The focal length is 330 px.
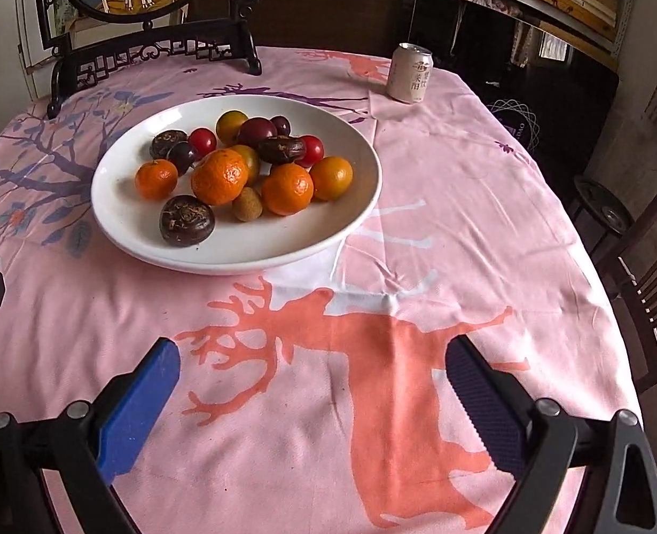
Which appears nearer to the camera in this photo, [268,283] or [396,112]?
[268,283]

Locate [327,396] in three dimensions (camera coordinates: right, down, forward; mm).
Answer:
(0, 75, 179)

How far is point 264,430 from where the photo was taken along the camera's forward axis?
0.163 meters

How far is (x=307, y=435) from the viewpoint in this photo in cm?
16.5

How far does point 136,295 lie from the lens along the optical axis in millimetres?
201

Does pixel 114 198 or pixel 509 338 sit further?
pixel 114 198

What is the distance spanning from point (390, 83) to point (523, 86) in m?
2.030

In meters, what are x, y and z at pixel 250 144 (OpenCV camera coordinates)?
(-0.070, -0.110, 0.276)

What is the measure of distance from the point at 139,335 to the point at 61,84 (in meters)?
0.528

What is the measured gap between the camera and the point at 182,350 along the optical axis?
186 millimetres

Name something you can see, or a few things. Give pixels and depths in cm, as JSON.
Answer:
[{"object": "small tan fruit", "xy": [247, 205], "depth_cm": 23.8}]

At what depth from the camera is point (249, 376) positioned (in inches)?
7.17

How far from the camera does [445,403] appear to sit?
0.181 meters

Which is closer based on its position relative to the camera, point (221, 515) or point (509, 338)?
point (221, 515)

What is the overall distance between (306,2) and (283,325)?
115.9cm

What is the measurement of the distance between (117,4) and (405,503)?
27.52 inches

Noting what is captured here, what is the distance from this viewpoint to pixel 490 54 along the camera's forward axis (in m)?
1.919

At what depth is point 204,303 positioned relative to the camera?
0.205 meters
